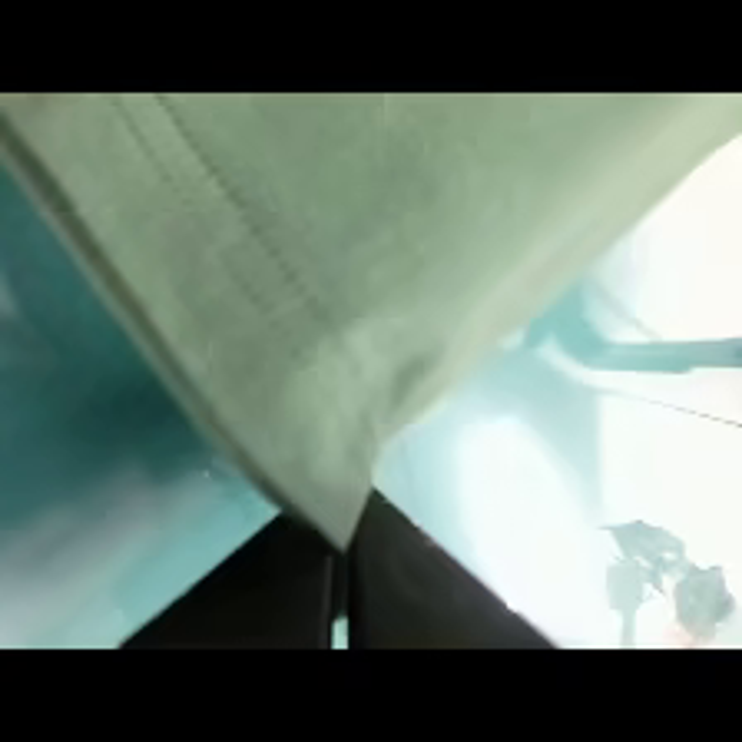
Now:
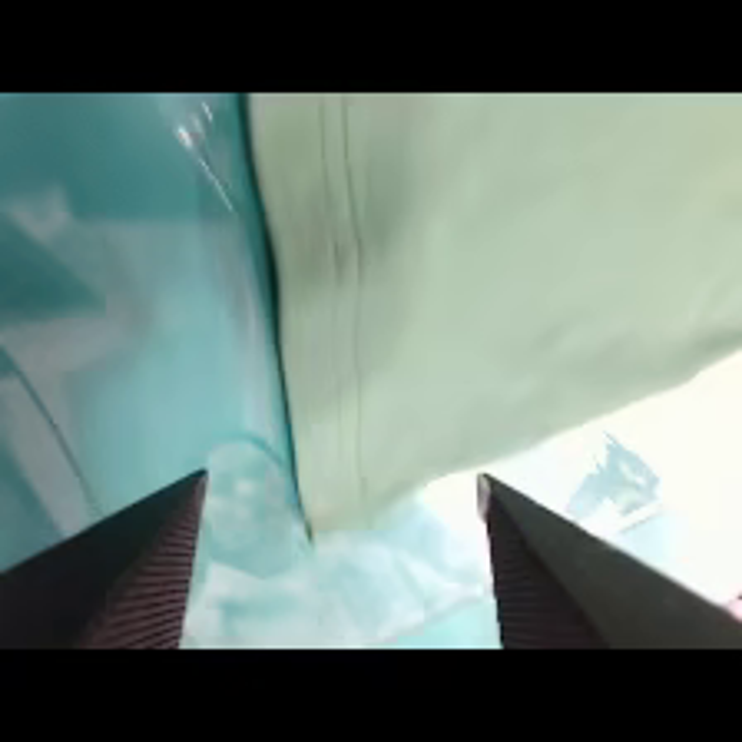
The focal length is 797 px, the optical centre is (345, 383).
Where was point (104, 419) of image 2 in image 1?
out of view
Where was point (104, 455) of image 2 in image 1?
out of view
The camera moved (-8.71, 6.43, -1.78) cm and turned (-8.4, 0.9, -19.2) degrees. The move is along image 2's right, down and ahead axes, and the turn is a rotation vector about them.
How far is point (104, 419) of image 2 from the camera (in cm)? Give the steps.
Match in image 1: out of view, so can't triangulate
Depth by eye ≈ 22.5 cm
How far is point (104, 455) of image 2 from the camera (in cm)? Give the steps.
Match in image 1: out of view, so can't triangulate
Depth by eye ≈ 23.1 cm
